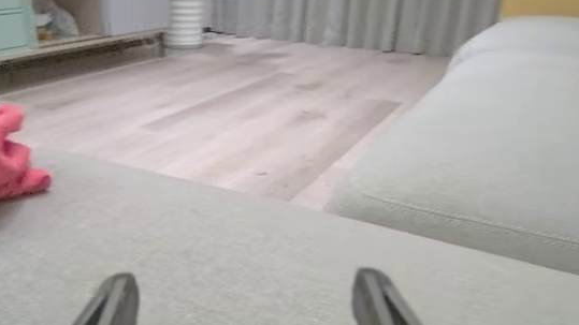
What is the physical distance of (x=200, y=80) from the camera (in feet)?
8.658

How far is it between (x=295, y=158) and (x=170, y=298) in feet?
4.580

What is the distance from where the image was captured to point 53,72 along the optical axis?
2665 mm

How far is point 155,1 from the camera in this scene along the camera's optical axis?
9.813 ft

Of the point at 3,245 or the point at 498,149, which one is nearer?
the point at 3,245

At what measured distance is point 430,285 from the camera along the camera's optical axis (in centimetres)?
33.5

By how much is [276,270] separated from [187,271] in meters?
0.057

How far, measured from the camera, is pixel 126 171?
52.4 centimetres

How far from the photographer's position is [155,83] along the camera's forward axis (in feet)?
8.352

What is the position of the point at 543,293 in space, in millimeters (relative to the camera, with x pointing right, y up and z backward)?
(158, -82, -338)

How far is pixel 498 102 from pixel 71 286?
75.0 cm

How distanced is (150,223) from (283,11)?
3.734 metres

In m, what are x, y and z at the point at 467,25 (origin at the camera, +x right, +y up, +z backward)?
(1.085, 0.827, -3.545)

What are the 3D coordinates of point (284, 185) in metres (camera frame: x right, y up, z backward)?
(-0.016, -0.064, -1.470)

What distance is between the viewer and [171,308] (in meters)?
0.285

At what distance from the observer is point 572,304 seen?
328 mm

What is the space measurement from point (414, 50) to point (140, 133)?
7.767 ft

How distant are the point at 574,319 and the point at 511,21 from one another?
2.124 meters

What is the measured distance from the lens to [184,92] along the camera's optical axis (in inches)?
94.81
